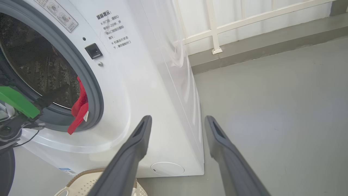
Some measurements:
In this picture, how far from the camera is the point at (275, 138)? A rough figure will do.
418 millimeters.
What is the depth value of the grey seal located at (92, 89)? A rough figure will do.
244 millimeters.
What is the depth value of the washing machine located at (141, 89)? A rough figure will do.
213 millimeters.
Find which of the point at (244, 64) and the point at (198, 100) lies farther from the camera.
The point at (244, 64).
